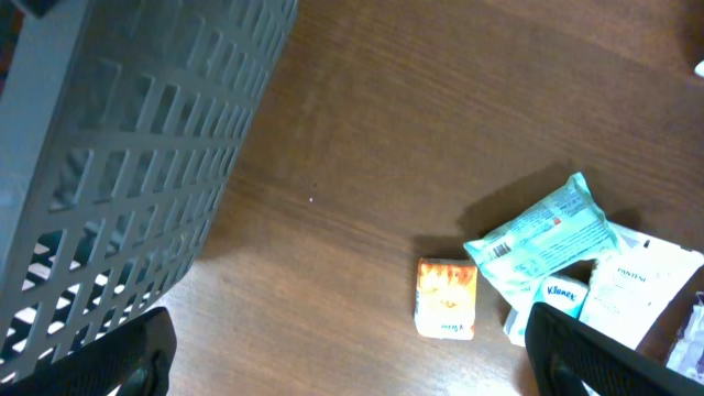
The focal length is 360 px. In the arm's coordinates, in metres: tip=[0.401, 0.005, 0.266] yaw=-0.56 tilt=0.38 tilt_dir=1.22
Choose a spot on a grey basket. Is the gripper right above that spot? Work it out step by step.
Grey basket: at (140, 75)
Going straight down, the gripper lands at: (375, 210)
Offset right in the picture ≈ -0.101 m
Offset up in the picture ≈ 0.084 m
Picture right, in the arm's axes = (cos(yaw), sin(yaw)) = (cos(-0.56), sin(-0.56)) = (0.847, -0.531)
Picture up, in the arm's axes = (-sin(yaw), cos(yaw)) = (0.531, 0.847)
Move = offset right × picture right + offset up × picture up = -0.101 × (0.847, -0.531) + 0.084 × (0.531, 0.847) = (-0.041, 0.125) m
Goal = tip + move = (0.401, 0.005) + (-0.041, 0.125) = (0.360, 0.130) m
Length of the move = √((-0.041)² + 0.125²) = 0.132 m
Lined up (within 0.02 m)? 0.132 ≥ 0.02, so no
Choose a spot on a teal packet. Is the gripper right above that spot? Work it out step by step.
Teal packet: at (561, 232)
Going straight down, the gripper lands at: (375, 210)
Offset right in the picture ≈ 0.167 m
Offset up in the picture ≈ -0.013 m
Picture right, in the arm's axes = (cos(yaw), sin(yaw)) = (cos(-0.56), sin(-0.56)) = (0.847, -0.531)
Picture up, in the arm's axes = (-sin(yaw), cos(yaw)) = (0.531, 0.847)
Move = offset right × picture right + offset up × picture up = 0.167 × (0.847, -0.531) + (-0.013) × (0.531, 0.847) = (0.135, -0.100) m
Goal = tip + move = (0.401, 0.005) + (0.135, -0.100) = (0.536, -0.095) m
Length of the move = √(0.135² + (-0.100)²) = 0.168 m
Lined up (within 0.02 m)? 0.168 ≥ 0.02, so no
